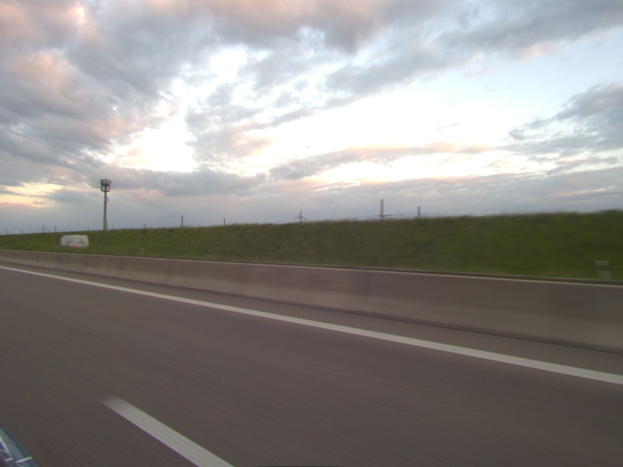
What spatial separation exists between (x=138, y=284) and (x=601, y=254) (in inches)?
983

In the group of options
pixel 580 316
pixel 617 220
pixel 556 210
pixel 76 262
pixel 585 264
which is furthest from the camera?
pixel 556 210

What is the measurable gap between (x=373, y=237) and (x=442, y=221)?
6.08 meters

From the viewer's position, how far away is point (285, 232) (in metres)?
43.1

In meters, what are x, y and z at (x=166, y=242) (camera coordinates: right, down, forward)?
(-21.66, 1.32, 57.13)

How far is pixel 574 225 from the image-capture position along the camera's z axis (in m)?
26.4

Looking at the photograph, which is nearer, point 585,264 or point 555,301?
point 555,301

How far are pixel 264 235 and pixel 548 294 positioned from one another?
40.6m

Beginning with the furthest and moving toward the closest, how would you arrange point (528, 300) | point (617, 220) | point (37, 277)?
point (617, 220) > point (37, 277) > point (528, 300)

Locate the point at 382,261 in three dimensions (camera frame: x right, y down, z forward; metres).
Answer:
(5.70, 2.15, 31.26)

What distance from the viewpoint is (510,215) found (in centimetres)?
3029

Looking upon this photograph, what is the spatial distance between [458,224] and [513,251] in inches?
234

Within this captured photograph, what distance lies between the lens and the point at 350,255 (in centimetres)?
3408

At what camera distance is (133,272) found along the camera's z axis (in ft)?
44.7

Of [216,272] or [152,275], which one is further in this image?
[152,275]

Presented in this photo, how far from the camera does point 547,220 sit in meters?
28.0

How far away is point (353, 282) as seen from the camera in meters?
7.67

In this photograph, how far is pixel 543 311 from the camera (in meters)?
5.62

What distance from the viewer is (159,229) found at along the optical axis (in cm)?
6567

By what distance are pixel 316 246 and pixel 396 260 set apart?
31.6 ft

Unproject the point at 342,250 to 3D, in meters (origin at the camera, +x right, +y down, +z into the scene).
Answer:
(2.76, 1.51, 35.39)

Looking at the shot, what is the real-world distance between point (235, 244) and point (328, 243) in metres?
13.6

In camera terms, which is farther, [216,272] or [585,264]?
[585,264]
